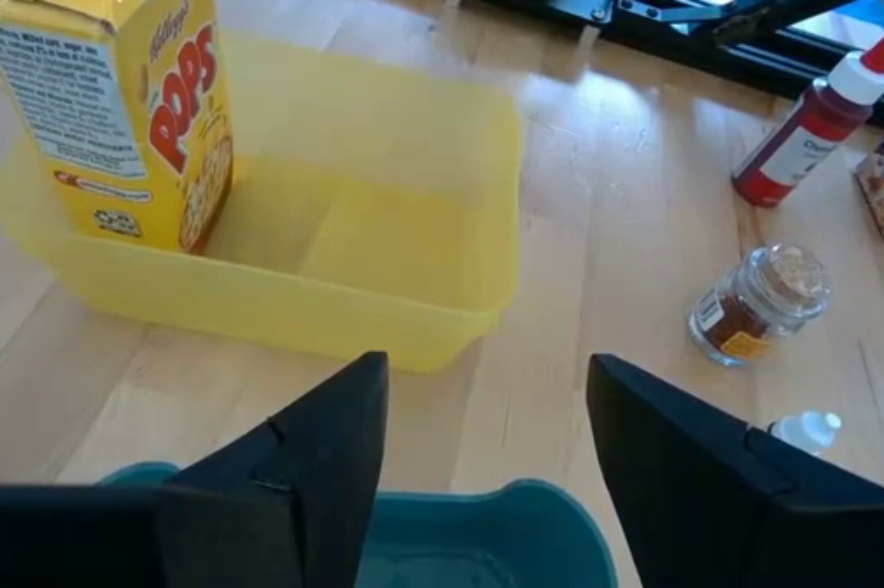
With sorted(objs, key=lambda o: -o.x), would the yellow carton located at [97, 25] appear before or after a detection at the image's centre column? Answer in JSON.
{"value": "after"}
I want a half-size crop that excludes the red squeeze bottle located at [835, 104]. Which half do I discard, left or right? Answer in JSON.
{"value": "right"}
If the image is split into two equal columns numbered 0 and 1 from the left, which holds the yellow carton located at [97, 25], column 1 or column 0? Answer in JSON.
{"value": "column 0"}
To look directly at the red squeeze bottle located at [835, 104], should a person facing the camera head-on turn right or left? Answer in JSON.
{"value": "left"}
